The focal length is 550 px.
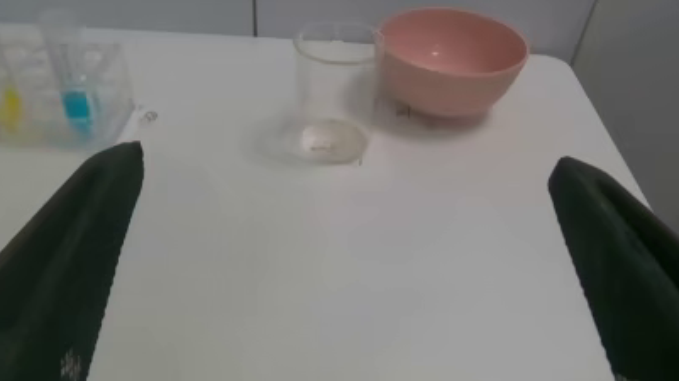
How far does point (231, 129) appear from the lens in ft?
1.769

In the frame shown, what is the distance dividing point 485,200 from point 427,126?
0.112 meters

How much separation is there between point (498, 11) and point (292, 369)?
503 mm

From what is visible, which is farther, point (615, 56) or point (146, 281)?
point (615, 56)

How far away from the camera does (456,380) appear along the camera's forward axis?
361mm

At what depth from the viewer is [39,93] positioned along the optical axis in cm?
48.0

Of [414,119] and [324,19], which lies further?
[324,19]

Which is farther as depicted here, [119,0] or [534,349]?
[119,0]

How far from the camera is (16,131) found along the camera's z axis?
500 millimetres

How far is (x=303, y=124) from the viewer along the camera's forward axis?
1.794ft

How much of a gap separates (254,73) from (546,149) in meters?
0.319

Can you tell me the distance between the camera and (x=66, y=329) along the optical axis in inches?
3.19

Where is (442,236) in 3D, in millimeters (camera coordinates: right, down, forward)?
(83, 37, 454)

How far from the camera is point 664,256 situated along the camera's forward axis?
0.093 metres

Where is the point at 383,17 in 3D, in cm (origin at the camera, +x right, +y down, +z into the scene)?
(5.2, -20.9, 67.2)

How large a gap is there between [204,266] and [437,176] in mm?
226

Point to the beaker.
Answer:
[334, 92]

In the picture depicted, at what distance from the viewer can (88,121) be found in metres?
0.487
